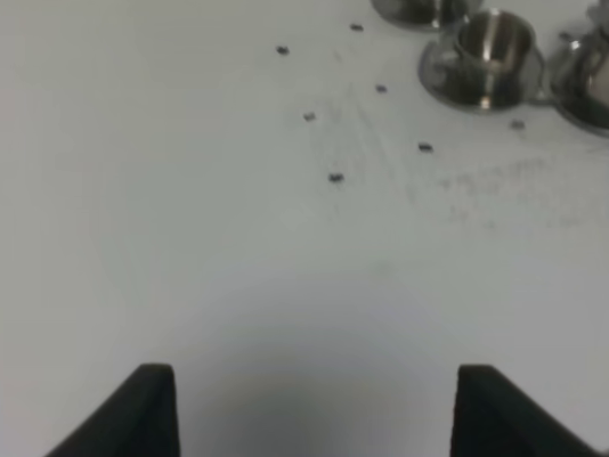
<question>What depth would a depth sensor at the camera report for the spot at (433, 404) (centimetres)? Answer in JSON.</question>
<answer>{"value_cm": 39.1}</answer>
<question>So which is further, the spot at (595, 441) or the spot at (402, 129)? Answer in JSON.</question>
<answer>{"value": "spot at (402, 129)"}</answer>
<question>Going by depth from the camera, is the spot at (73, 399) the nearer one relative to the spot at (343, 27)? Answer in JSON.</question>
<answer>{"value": true}</answer>
